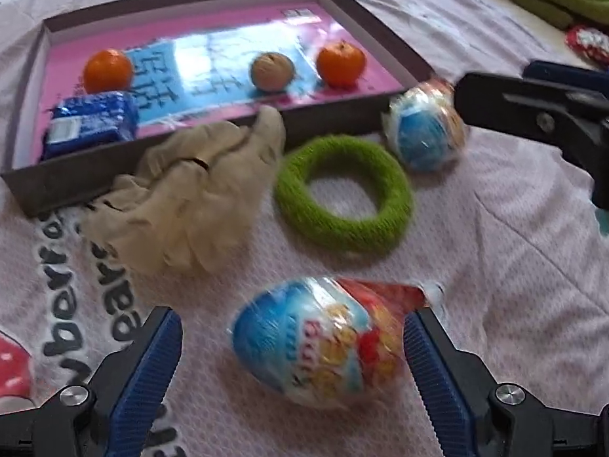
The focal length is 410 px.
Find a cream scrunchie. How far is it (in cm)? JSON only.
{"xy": [189, 198], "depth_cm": 16.4}
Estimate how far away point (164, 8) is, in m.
0.357
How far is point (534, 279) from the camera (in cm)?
21.1
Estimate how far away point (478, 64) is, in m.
0.354
